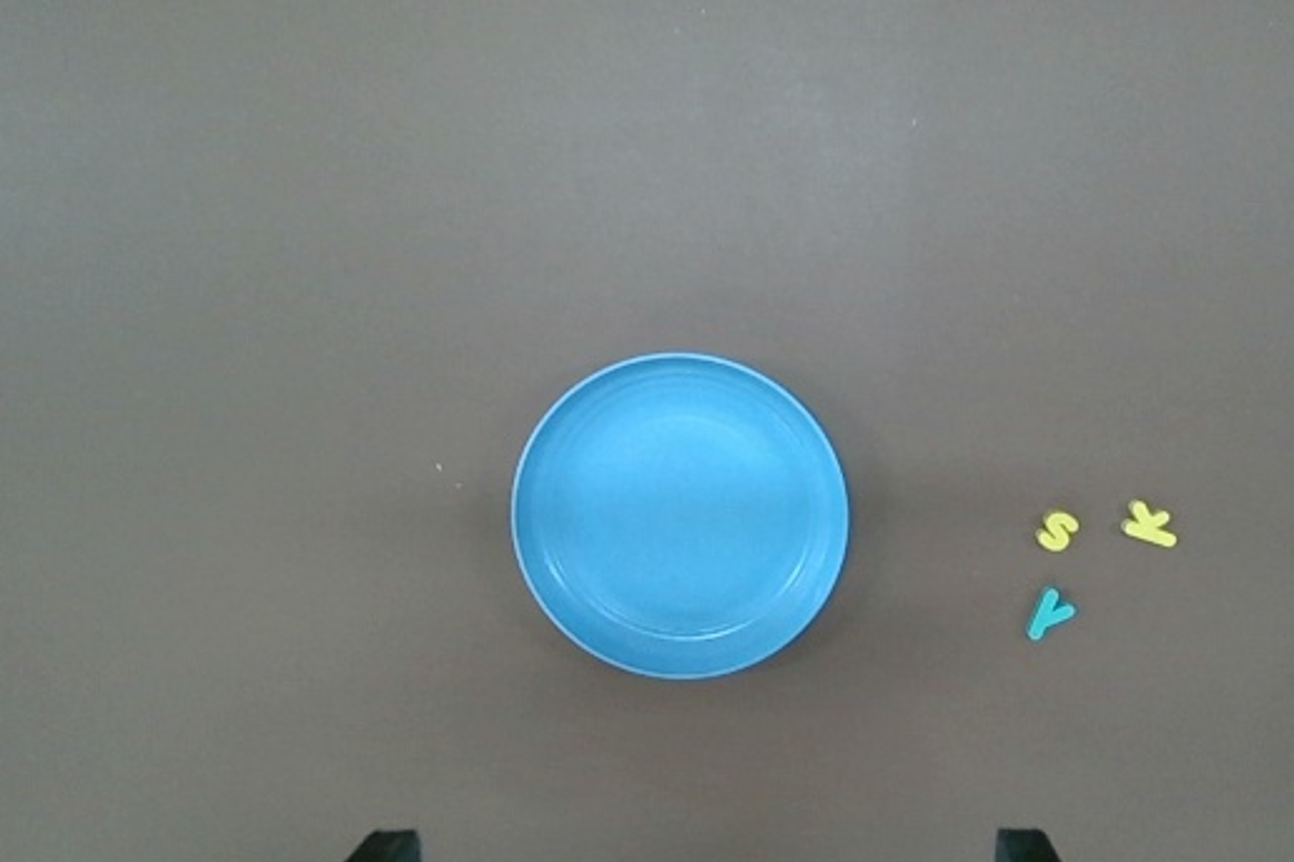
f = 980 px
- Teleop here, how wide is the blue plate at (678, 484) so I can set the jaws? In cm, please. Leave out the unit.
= 20
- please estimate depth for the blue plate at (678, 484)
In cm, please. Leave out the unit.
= 59
